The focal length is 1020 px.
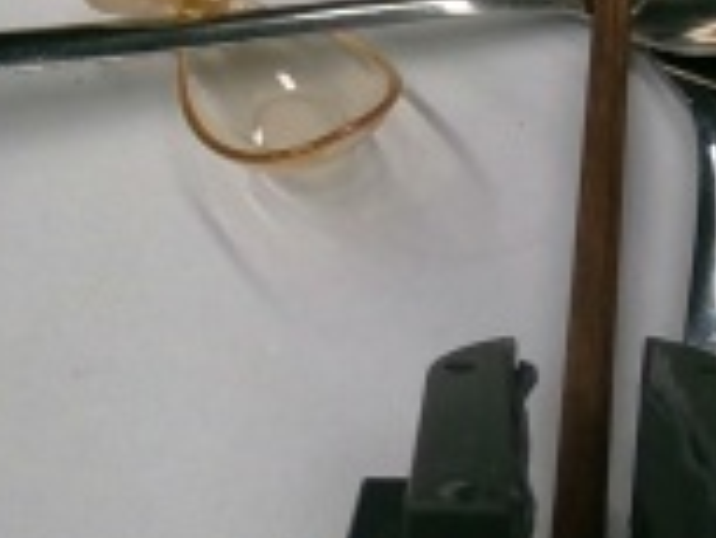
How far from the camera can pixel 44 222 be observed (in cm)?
14.9

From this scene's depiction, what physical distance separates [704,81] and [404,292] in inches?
2.00

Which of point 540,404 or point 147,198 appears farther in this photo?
point 147,198

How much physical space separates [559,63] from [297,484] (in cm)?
7.1

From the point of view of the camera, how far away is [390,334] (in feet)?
0.430

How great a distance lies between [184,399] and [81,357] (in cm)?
1.6

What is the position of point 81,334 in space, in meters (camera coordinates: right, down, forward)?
(-0.036, 0.009, 0.139)

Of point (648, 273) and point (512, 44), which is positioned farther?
point (512, 44)

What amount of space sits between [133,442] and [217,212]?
3.4cm

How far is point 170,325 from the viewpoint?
13.7cm

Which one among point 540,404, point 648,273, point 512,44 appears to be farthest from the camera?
point 512,44

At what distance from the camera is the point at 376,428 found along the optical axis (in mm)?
125

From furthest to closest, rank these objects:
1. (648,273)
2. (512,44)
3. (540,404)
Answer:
1. (512,44)
2. (648,273)
3. (540,404)

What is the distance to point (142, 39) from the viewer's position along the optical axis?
15.0 centimetres

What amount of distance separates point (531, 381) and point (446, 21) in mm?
68

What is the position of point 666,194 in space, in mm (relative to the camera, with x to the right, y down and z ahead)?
(42, -10, 134)

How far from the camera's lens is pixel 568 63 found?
0.484ft

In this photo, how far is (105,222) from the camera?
5.78 inches

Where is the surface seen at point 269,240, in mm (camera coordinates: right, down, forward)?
(-12, -4, 141)

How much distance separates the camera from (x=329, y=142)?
5.67 inches

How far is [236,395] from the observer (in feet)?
0.429

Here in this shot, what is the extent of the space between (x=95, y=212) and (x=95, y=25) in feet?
0.088

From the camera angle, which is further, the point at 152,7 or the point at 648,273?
the point at 152,7
